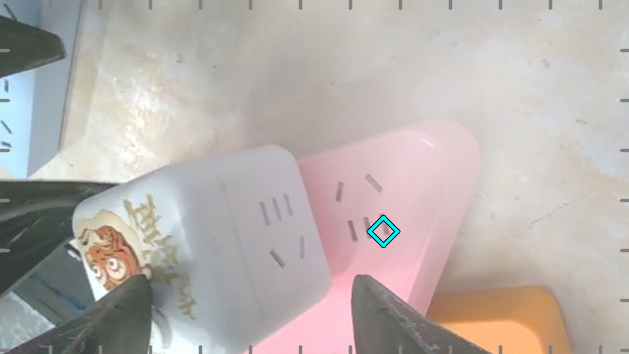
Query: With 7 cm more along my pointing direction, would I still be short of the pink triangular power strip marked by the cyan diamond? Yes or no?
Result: no
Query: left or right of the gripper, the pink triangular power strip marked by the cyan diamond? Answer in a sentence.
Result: For the pink triangular power strip marked by the cyan diamond, it's right.
